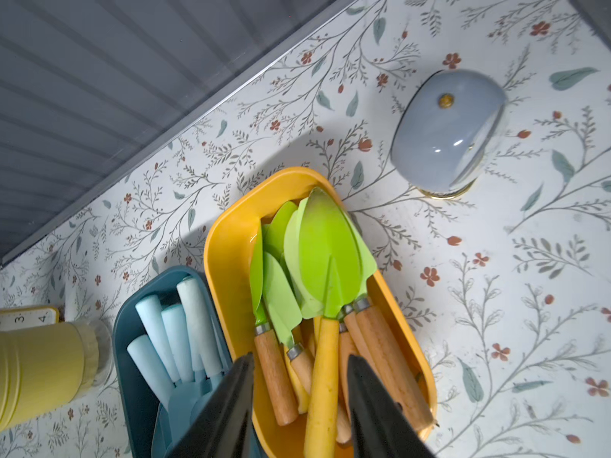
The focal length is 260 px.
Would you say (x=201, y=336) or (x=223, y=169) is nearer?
(x=201, y=336)

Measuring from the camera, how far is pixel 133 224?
433 millimetres

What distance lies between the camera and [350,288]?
22.7 centimetres

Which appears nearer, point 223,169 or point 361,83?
point 361,83

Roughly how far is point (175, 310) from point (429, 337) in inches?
11.12

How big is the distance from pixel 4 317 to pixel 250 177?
46.9 centimetres

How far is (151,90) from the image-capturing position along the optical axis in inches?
15.42

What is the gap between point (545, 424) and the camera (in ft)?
0.702

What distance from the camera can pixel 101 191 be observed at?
500 millimetres

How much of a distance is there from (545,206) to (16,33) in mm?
571

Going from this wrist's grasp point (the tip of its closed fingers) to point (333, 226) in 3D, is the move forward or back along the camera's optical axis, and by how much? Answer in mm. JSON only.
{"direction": "forward", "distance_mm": 143}

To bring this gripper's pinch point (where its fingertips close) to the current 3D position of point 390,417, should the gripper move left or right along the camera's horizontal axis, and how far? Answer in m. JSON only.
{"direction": "right", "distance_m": 0.022}

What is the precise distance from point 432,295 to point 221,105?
37.5 cm

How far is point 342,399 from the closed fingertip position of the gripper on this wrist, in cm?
16.1

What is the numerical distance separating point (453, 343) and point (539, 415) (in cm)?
7.4

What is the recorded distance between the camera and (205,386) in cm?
29.0

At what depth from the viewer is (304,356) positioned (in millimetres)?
244

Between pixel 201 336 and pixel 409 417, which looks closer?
pixel 409 417

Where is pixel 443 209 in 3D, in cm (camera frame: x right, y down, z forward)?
(13.8, -1.8, 25.9)

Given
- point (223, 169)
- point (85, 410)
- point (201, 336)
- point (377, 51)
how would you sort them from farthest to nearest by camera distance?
point (85, 410), point (223, 169), point (377, 51), point (201, 336)

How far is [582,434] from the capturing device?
20.5 centimetres

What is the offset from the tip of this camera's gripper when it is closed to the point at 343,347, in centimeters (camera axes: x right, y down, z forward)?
(3.4, 4.8, 13.2)

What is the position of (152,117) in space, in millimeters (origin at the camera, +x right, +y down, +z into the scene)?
(-263, -179, 434)

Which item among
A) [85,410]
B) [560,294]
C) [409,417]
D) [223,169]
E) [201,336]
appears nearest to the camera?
[409,417]

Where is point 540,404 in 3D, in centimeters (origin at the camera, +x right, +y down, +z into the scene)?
(19.4, 13.5, 21.6)

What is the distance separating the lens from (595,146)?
0.723 feet

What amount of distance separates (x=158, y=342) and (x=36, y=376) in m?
0.168
